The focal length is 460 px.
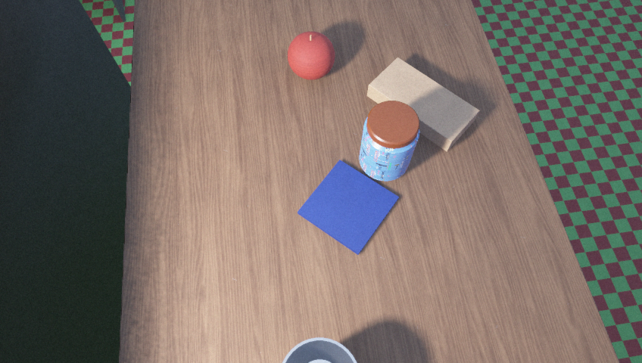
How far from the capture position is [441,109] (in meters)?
0.718

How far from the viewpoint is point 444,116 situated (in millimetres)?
712

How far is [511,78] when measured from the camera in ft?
6.473

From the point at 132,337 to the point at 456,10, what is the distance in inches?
30.40

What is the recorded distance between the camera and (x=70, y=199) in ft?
2.644

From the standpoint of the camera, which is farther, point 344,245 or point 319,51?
point 319,51

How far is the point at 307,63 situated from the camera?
0.727m

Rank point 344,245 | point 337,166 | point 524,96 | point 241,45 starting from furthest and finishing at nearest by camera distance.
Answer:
point 524,96 > point 241,45 > point 337,166 > point 344,245

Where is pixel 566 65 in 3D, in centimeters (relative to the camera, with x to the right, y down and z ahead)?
(108.0, -51.1, 200.4)

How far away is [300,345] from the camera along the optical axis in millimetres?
514

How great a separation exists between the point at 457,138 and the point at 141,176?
0.497 m

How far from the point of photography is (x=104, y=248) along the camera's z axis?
919 mm

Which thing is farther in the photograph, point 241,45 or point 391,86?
point 241,45

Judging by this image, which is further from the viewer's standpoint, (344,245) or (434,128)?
(434,128)

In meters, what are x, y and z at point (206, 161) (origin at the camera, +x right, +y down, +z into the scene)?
(-0.179, -0.031, 0.713)

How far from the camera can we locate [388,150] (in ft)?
2.014

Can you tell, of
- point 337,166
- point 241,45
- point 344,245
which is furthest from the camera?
point 241,45

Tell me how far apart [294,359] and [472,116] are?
0.447m

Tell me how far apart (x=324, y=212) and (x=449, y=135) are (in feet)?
0.740

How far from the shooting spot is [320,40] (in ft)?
2.392

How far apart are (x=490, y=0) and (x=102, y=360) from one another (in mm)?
2166

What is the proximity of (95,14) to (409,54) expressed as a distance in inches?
74.29

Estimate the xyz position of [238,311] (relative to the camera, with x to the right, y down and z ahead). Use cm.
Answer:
(-11.1, 17.5, 61.1)
